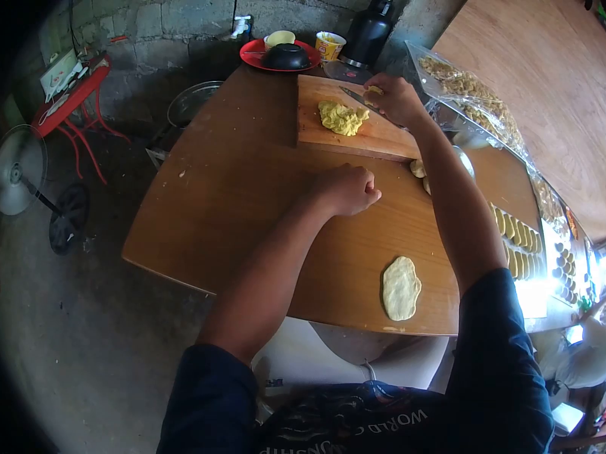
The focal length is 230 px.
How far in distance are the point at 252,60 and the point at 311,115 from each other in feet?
0.968

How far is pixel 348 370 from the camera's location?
50.3 cm

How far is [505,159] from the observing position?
2.192ft

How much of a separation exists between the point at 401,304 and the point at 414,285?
1.93 inches

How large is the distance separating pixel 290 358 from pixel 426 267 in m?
0.369

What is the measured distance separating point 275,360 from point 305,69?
0.746 metres

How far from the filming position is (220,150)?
1.365 ft

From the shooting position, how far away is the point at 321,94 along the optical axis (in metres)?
0.510

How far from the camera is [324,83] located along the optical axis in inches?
20.92

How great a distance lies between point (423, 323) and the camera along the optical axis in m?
0.367

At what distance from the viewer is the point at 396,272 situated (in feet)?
1.278

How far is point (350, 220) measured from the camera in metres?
0.425

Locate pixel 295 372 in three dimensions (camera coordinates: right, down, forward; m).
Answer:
(-0.027, 0.333, 0.462)

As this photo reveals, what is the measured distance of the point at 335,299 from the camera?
36.7 cm

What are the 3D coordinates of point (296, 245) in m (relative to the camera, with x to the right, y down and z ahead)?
(-0.009, 0.024, 0.299)

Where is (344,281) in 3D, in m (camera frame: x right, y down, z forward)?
(0.068, 0.091, 0.379)

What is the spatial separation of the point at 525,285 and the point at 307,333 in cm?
68.7
